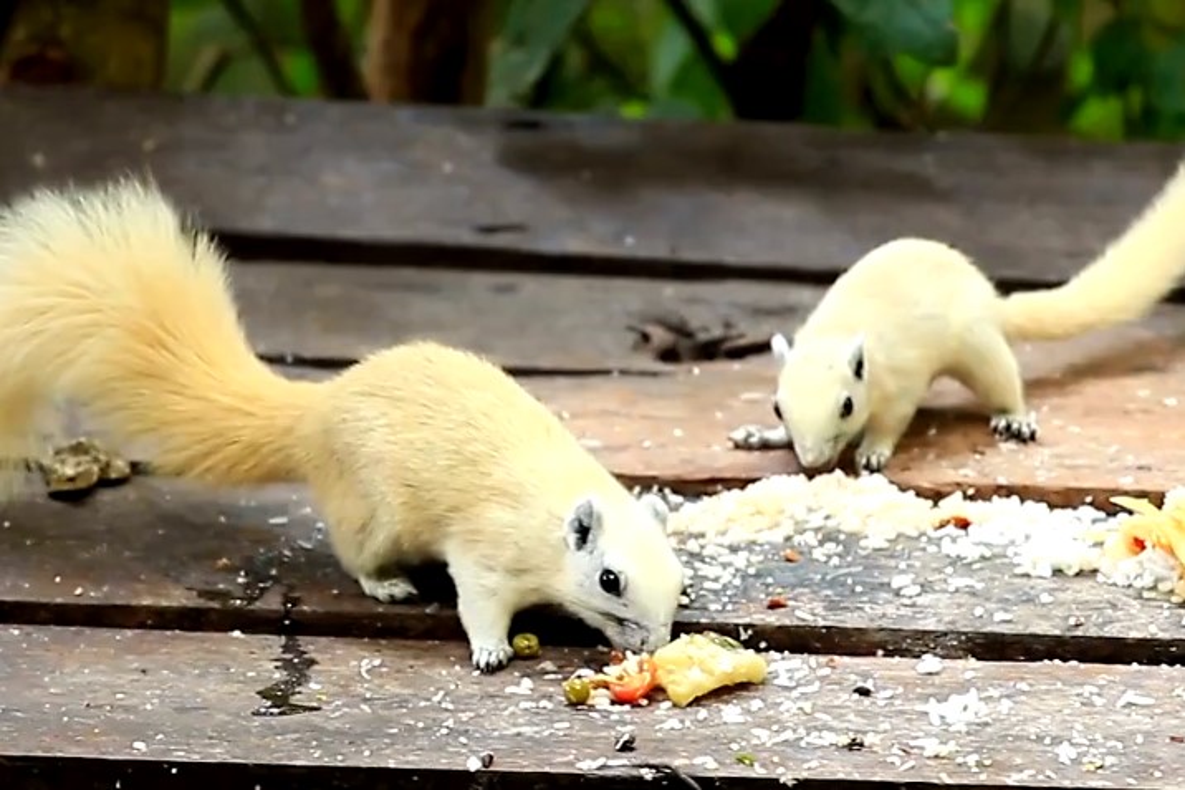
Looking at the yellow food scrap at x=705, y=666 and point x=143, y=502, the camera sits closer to the yellow food scrap at x=705, y=666.
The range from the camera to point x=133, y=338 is 1.28 m.
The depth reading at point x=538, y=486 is 1.18 m.
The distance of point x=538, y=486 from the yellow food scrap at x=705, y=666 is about 0.12 m.
